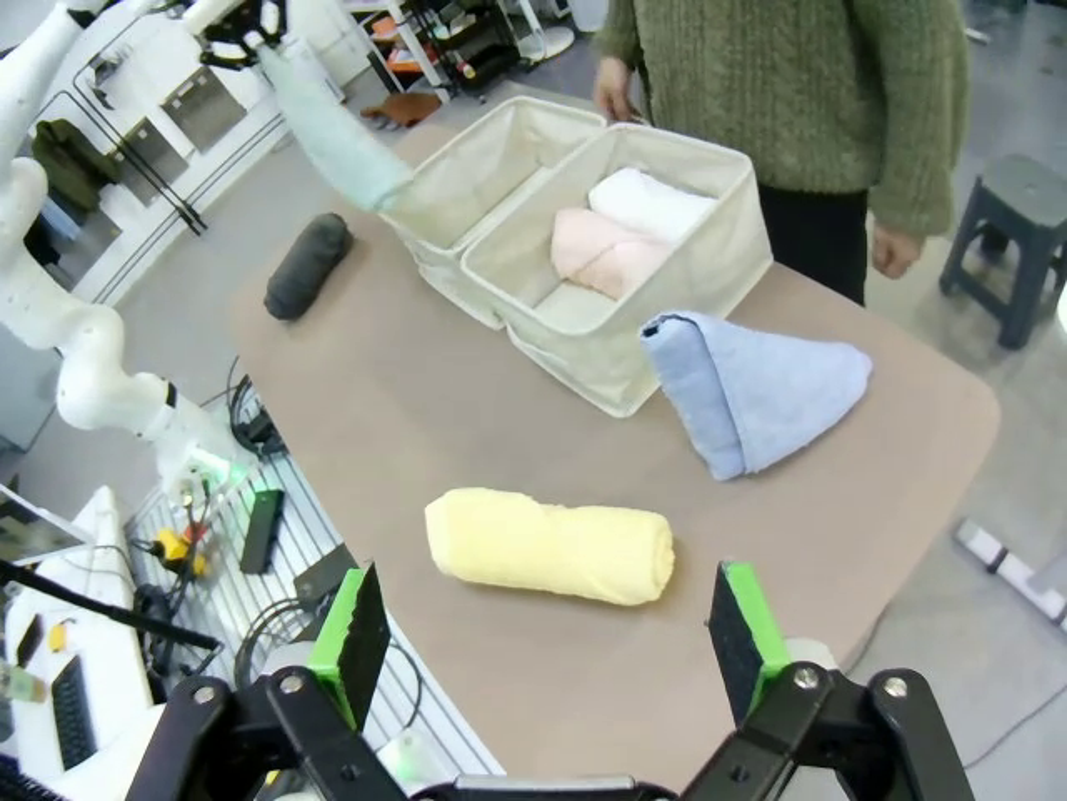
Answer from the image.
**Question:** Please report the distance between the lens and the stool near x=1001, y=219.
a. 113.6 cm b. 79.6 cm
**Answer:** a

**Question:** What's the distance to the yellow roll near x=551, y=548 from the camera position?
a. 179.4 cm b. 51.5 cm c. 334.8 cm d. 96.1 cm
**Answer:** b

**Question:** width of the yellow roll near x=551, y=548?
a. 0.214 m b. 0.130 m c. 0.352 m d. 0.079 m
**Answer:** d

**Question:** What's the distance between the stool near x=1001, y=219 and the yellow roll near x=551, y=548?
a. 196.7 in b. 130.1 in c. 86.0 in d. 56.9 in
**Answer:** d

